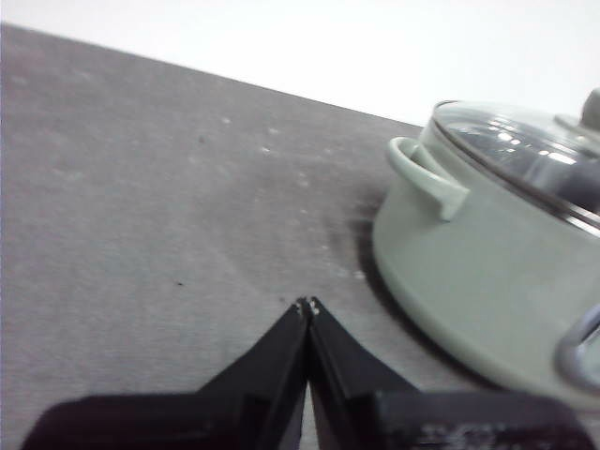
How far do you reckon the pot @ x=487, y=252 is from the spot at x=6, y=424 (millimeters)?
They're about 274 millimeters apart.
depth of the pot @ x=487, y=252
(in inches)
10.5 inches from the camera.
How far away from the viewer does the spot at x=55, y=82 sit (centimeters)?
About 51.7 centimeters from the camera.
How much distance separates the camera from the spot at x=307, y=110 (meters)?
I'd estimate 0.716 meters.
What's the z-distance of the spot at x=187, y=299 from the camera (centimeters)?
Depth: 29.6 centimeters.
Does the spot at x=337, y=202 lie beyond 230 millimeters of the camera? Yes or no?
yes
